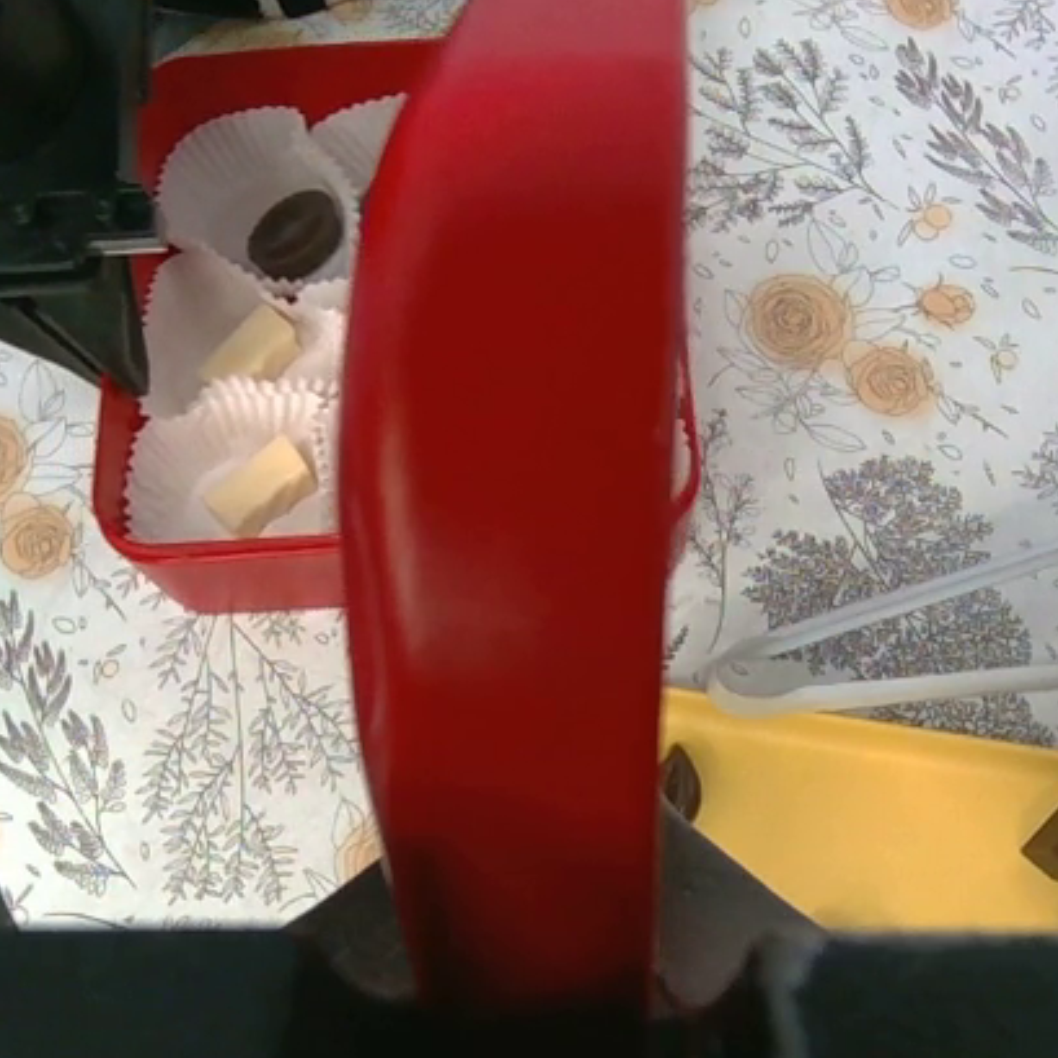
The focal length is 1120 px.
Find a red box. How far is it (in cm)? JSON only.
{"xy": [262, 575], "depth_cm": 35.0}
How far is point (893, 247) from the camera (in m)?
0.419
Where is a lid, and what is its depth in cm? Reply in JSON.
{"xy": [513, 291], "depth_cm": 5.3}
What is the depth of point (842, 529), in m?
0.386
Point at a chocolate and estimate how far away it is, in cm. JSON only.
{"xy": [293, 244], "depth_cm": 40.2}
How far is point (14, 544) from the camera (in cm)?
39.2
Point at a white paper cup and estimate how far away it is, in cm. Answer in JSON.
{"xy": [247, 156], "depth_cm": 40.6}
